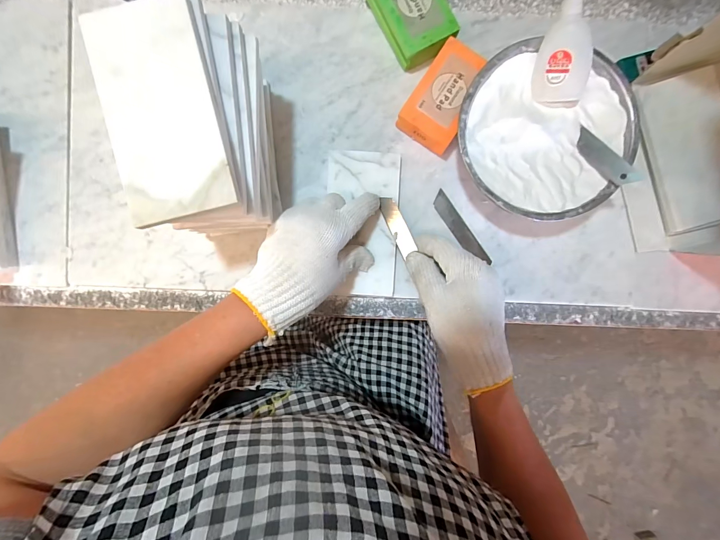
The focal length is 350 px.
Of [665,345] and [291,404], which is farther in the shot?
[665,345]

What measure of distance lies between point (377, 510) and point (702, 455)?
1.66 m

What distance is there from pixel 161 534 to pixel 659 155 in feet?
1.65

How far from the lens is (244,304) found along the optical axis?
0.28 meters

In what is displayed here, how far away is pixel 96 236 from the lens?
1.219 feet

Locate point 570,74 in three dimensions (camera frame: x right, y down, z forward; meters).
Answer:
(0.191, -0.176, 0.313)

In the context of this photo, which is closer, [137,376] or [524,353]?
[137,376]

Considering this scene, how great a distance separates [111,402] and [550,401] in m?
1.31

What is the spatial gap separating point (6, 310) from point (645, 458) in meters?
2.23

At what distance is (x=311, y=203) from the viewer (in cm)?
31.7

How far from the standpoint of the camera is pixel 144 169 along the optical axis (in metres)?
0.24

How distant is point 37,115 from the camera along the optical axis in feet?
1.22

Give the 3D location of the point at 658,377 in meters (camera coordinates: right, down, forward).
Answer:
(1.027, 0.368, 1.188)

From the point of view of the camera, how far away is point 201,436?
7.63 inches

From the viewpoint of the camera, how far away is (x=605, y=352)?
3.894ft

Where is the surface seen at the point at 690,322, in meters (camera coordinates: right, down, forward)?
(0.370, 0.059, 0.388)

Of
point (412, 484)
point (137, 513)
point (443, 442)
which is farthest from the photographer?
point (443, 442)

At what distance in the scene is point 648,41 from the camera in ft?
1.21

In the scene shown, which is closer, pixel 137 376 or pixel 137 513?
pixel 137 513

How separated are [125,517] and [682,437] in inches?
66.13

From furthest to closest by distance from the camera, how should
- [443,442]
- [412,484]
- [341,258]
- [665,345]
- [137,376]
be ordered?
[665,345], [443,442], [341,258], [137,376], [412,484]

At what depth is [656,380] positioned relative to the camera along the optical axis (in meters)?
1.19

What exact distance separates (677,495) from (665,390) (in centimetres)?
36.6
